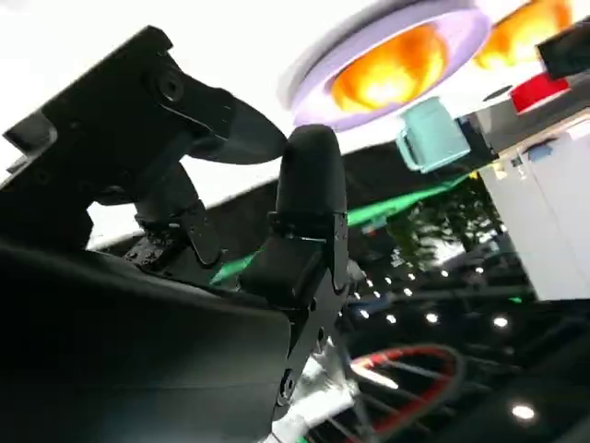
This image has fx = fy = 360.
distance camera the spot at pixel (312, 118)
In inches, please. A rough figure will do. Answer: 15 in
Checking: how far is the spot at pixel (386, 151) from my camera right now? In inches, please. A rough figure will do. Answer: 42 in
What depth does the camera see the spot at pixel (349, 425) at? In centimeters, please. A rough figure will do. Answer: 365 cm
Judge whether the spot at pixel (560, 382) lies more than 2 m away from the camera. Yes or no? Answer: yes
